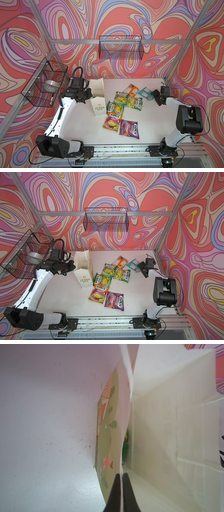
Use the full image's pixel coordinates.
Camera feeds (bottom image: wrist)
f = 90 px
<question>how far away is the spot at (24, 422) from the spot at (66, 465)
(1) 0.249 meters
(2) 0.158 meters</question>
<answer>(2)</answer>
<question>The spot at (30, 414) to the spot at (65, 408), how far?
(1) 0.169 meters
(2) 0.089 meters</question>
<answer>(2)</answer>
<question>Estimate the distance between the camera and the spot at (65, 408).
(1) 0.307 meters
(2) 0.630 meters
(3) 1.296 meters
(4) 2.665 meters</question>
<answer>(1)</answer>
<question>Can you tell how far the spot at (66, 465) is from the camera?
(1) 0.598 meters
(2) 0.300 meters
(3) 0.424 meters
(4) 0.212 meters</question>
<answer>(2)</answer>
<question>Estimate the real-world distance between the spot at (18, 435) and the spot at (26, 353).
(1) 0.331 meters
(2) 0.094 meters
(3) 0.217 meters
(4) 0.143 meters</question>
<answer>(3)</answer>
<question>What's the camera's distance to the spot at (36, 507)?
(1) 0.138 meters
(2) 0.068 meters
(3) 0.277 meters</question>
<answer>(3)</answer>
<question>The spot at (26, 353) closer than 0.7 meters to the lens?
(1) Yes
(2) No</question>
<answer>(1)</answer>
